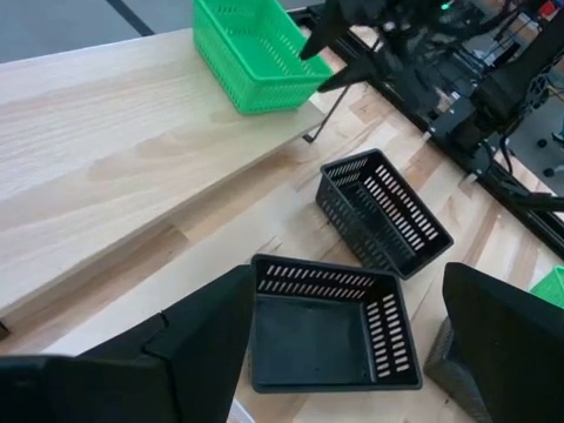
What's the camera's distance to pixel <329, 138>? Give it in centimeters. 55.6
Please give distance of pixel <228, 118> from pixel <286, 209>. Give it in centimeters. 12.1
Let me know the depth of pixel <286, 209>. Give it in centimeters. 44.7
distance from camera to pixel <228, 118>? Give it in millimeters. 428
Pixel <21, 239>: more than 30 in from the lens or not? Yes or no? No
